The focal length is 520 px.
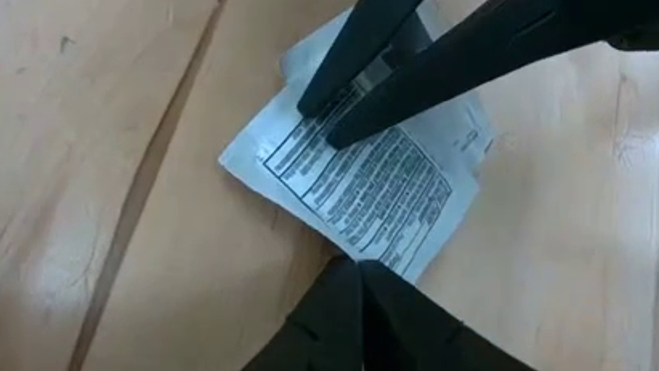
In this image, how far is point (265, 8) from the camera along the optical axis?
4.59 inches

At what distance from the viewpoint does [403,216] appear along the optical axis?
0.434 feet

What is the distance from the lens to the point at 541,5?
0.309 feet

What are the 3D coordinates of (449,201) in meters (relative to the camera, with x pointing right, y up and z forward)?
(0.033, -0.004, 0.144)

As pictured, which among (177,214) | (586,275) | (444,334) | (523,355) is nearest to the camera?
(444,334)

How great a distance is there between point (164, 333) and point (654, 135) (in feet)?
0.84

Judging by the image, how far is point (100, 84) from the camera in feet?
0.30

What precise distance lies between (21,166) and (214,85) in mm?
39

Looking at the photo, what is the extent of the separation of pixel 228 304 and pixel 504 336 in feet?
0.31

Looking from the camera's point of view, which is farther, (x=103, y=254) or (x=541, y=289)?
(x=541, y=289)

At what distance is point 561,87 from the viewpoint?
202mm

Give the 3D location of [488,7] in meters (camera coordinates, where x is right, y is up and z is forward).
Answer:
(0.031, 0.035, 0.103)

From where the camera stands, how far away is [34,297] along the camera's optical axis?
8.0 cm

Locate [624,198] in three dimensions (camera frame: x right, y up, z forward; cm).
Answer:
(12.7, -0.6, 22.5)

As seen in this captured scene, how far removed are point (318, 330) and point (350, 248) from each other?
0.05m

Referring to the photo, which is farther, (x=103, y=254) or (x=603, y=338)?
(x=603, y=338)

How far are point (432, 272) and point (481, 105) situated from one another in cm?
5.7

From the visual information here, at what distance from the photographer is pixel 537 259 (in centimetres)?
17.5

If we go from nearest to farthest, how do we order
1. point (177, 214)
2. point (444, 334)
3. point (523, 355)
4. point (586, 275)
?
1. point (444, 334)
2. point (177, 214)
3. point (523, 355)
4. point (586, 275)

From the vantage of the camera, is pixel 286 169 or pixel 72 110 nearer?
pixel 72 110

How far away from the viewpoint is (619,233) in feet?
0.72

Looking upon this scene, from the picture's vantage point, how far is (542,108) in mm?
191

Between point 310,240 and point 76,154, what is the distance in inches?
2.03
